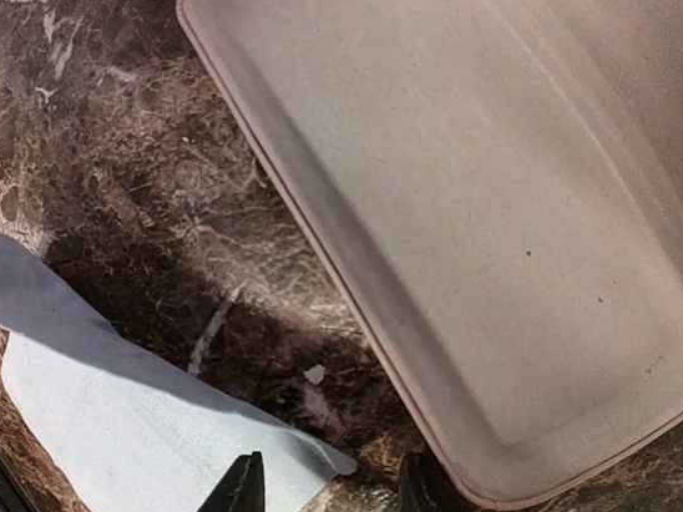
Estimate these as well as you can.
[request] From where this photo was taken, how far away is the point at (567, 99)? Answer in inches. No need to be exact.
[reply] 3
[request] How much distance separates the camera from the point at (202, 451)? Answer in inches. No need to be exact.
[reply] 5
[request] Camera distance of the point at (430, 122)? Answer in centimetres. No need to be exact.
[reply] 10
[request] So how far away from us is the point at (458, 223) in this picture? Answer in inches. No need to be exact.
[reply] 4
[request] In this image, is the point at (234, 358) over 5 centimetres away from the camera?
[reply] Yes.
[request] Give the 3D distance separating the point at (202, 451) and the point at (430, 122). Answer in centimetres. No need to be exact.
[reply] 12
